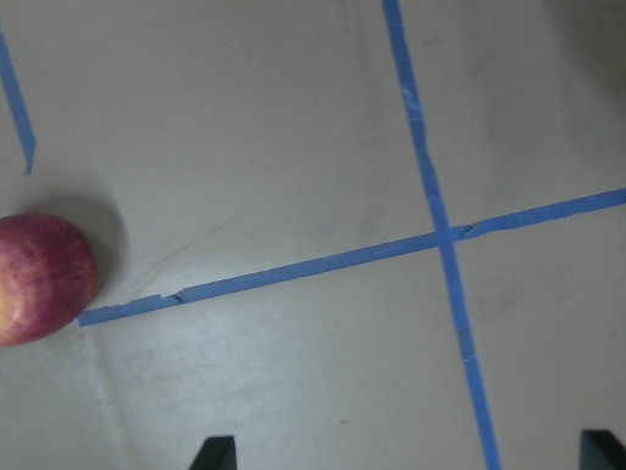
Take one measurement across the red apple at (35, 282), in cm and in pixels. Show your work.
Physical span ≈ 7.5 cm
Opposite edges: (35, 214), (35, 339)
Span in pixels = 339 - 214 = 125 px
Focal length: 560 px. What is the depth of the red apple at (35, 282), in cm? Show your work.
Depth = focal length * physical span / span in pixels = 560 * 7.5 / 125 = 33.6 cm
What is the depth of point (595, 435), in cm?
13.8
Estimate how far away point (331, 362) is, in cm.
38.0
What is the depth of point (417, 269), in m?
0.368
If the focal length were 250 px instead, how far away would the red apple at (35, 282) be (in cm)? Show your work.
Depth = focal length * physical span / span in pixels = 250 * 7.5 / 125 = 15.0 cm
